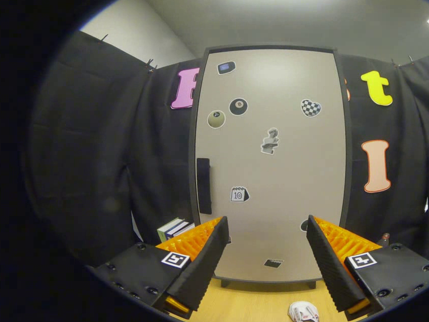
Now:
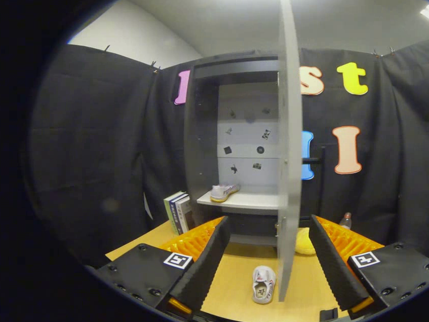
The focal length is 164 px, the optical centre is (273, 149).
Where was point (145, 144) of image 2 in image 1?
[136, 153]
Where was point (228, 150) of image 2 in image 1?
hidden
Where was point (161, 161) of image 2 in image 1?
[151, 172]
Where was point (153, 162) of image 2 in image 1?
[143, 172]
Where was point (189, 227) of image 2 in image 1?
hidden
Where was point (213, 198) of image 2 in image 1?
hidden
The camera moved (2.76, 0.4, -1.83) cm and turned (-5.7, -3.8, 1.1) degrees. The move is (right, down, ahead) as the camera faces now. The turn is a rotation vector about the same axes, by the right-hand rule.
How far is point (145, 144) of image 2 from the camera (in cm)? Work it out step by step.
In image 1: (136, 153)
Lens distortion: too large to triangulate
Depth by eye ≈ 88.3 cm
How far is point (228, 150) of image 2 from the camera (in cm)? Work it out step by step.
In image 1: hidden, so can't triangulate
Depth by eye ≈ 82.4 cm
